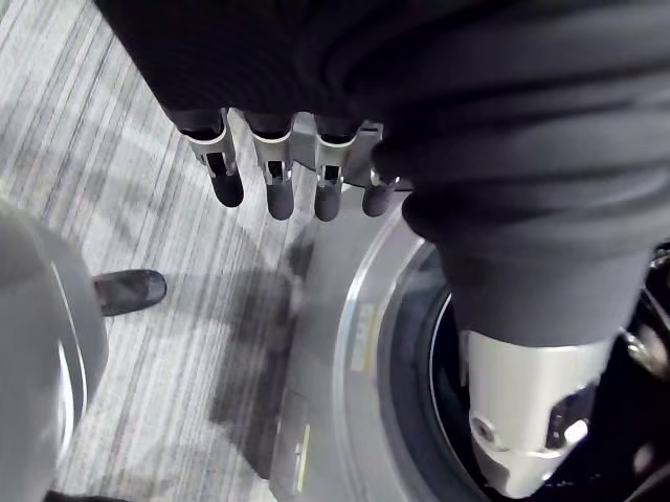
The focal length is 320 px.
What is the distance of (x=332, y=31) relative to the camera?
2.12 inches

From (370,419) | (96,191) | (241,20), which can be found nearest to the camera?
(241,20)

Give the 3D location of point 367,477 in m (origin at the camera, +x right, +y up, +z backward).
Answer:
(0.028, -0.240, -0.351)

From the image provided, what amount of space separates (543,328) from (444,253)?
25mm

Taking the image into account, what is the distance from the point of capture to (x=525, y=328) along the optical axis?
0.210ft

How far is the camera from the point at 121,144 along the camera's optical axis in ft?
1.706

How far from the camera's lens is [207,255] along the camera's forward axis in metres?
0.559

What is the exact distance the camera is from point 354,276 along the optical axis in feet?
1.532

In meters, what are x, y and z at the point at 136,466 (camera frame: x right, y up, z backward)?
(-0.310, -0.308, -0.473)

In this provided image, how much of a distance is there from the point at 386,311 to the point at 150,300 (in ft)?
1.228

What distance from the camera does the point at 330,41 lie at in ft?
0.183

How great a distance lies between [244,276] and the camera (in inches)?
22.99

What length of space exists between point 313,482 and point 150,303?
365 millimetres

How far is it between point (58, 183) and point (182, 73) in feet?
1.857

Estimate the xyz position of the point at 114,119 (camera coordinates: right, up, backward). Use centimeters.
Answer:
(-37.6, 23.4, -52.0)

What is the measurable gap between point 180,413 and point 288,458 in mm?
197

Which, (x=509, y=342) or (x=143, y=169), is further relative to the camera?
(x=143, y=169)

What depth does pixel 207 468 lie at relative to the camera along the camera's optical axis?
0.513 metres

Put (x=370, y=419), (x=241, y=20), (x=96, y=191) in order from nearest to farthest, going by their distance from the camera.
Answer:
(x=241, y=20)
(x=370, y=419)
(x=96, y=191)

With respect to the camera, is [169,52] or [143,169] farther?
[143,169]

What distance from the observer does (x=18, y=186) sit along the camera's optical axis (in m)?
0.453

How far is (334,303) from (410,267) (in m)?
0.178

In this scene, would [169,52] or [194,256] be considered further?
[194,256]
